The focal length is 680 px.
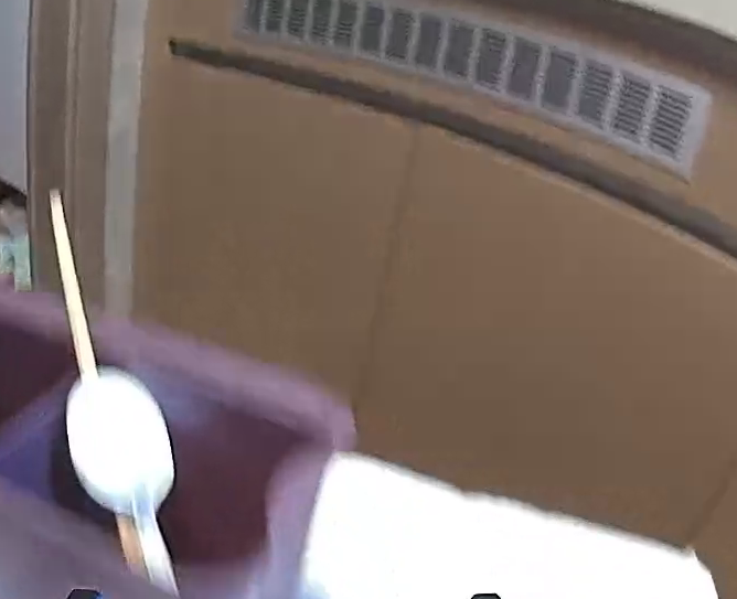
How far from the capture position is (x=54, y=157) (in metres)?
0.978

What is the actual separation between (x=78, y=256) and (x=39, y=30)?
1.262ft

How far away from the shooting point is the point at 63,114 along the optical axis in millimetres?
933

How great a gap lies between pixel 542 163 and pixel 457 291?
0.586ft

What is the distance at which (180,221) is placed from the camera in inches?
40.60

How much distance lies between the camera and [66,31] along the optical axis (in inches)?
34.54

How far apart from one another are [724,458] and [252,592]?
23.03 inches

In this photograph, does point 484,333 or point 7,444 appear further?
point 484,333

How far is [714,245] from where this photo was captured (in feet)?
1.860

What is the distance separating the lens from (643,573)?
12.52 inches

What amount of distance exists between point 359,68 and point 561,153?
0.848 ft

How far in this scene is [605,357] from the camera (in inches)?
25.93

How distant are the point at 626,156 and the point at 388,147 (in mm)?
273

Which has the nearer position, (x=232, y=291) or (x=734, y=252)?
(x=734, y=252)

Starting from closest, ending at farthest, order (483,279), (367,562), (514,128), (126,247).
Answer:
(367,562)
(514,128)
(483,279)
(126,247)

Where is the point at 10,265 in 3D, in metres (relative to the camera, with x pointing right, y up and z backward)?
(-0.831, 0.107, -1.444)

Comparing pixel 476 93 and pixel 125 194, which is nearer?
pixel 476 93

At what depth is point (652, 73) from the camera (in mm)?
561

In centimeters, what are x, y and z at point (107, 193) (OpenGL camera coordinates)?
(-41.4, 18.3, -103.9)

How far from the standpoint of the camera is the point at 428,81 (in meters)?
0.710

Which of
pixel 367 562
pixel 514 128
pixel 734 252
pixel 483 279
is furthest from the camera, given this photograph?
pixel 483 279

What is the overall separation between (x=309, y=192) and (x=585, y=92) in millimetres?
378

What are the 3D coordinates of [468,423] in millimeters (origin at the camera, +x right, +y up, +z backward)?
(119, -142, -786)
